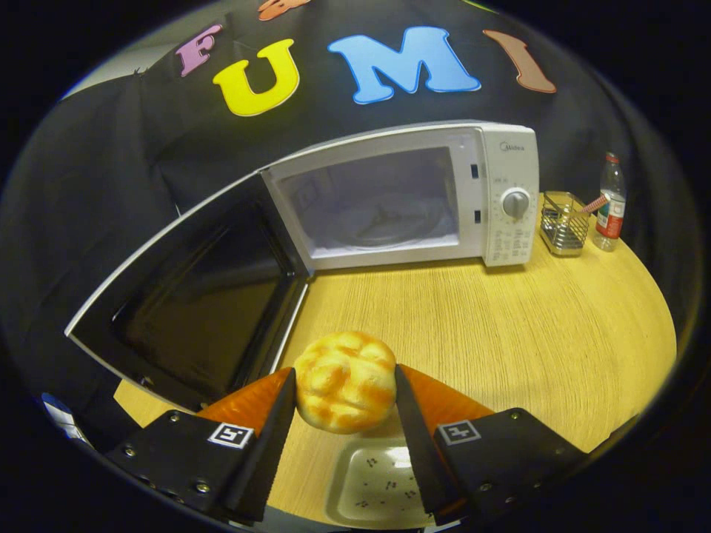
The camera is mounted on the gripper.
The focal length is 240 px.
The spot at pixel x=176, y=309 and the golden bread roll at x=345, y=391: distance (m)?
Roughly 0.181 metres in a straight line.

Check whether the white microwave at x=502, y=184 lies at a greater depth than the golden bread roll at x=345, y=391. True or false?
true

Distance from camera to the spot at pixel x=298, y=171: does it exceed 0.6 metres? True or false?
false

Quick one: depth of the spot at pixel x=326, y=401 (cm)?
Depth: 10.7 centimetres.

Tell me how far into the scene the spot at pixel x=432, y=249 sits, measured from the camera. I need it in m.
The depth is 0.367 metres.

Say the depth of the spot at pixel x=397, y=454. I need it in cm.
It's roughly 16.9 centimetres from the lens.

